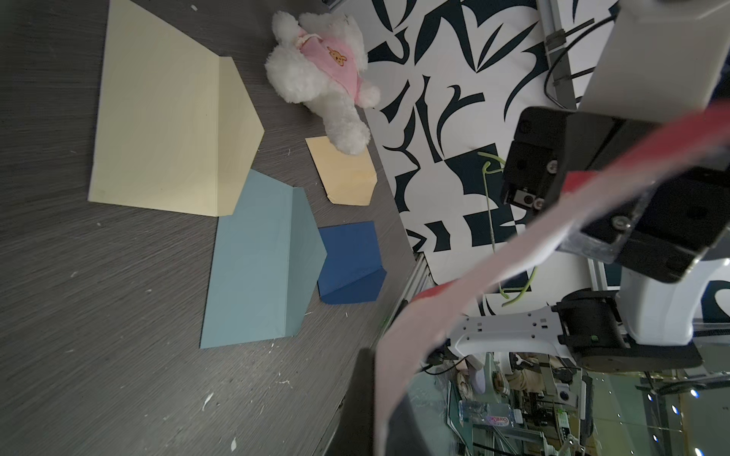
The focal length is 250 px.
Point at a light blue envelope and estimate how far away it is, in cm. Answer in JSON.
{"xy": [270, 252], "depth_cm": 36.8}
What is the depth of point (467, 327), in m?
0.486
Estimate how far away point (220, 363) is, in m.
0.288
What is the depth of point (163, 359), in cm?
24.6
